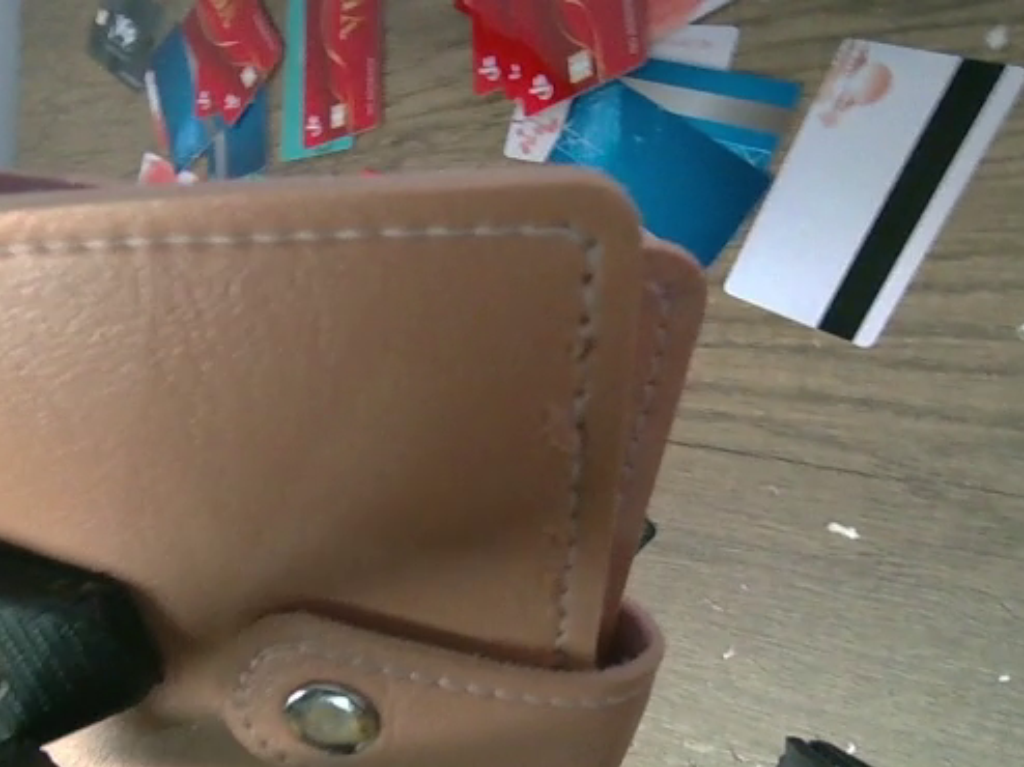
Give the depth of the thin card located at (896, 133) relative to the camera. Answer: 25.1 centimetres
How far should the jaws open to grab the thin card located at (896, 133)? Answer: 5.3 centimetres
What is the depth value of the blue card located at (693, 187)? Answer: 29.3 centimetres
